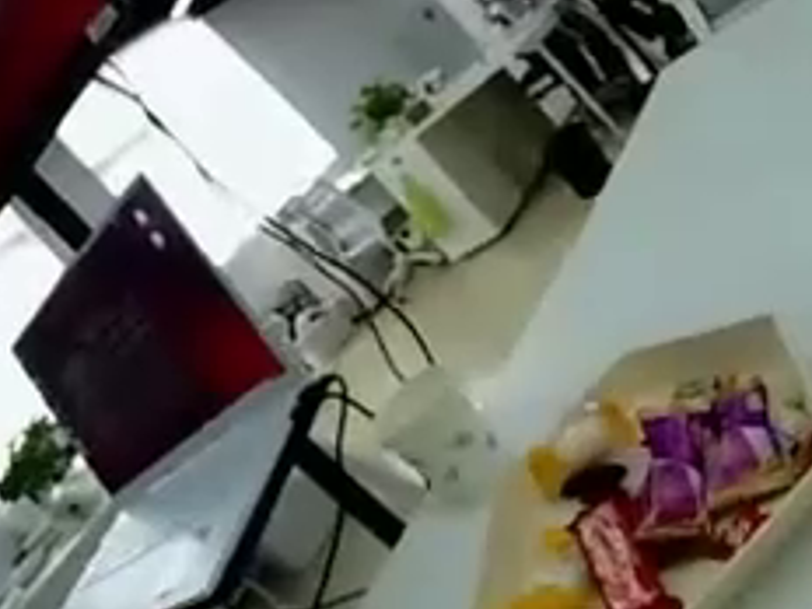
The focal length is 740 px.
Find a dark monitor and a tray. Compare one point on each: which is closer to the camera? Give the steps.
Dark monitor: pixel (141, 348), depth ≈ 74.1 cm
Tray: pixel (747, 348), depth ≈ 35.3 cm
Compare the depths: 35.3 < 74.1
Closer to the camera: tray
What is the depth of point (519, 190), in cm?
406.8
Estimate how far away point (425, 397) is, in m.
0.51
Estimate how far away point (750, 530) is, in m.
0.27
